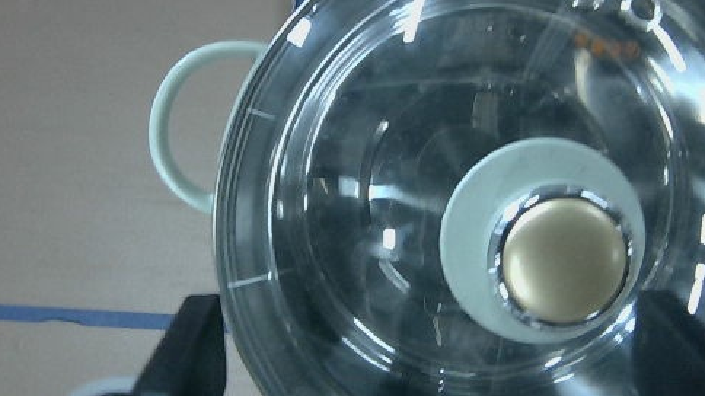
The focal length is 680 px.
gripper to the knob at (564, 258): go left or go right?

right

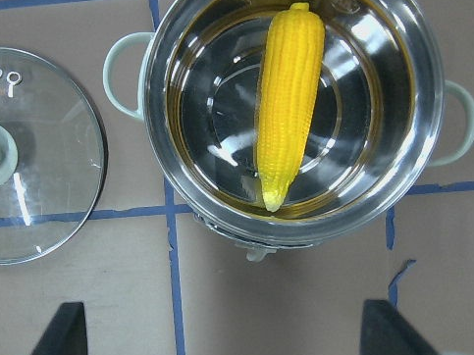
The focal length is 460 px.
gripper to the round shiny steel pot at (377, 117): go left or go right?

right

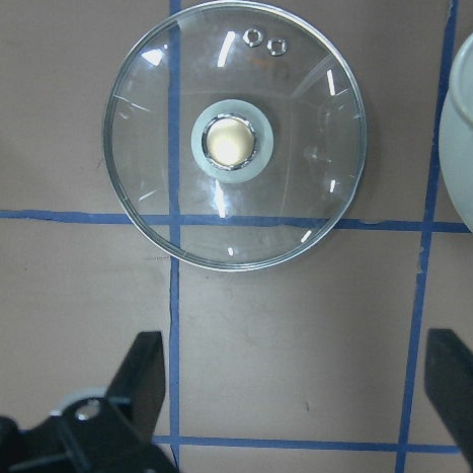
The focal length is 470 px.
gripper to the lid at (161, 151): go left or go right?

left

